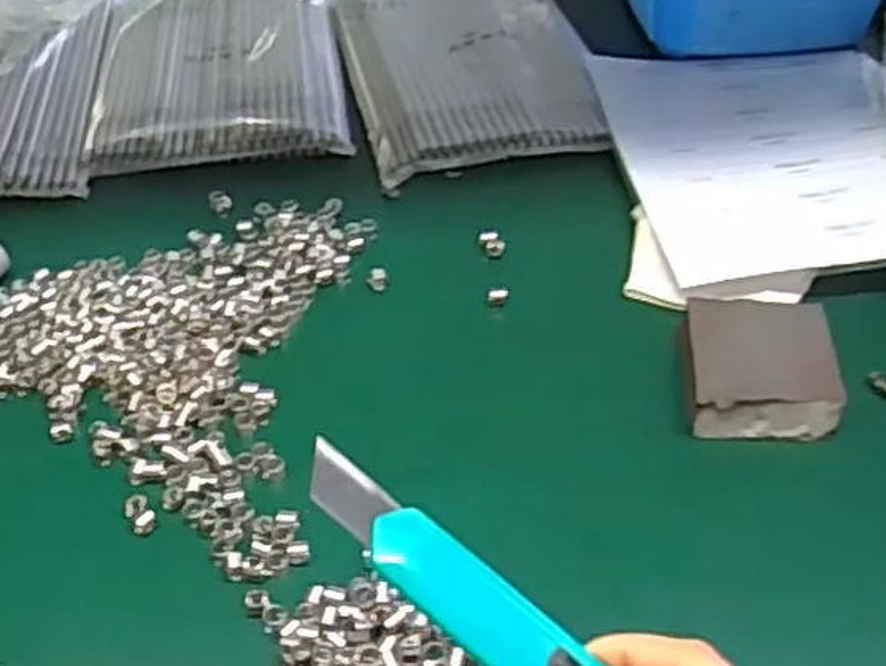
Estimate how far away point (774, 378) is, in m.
0.49
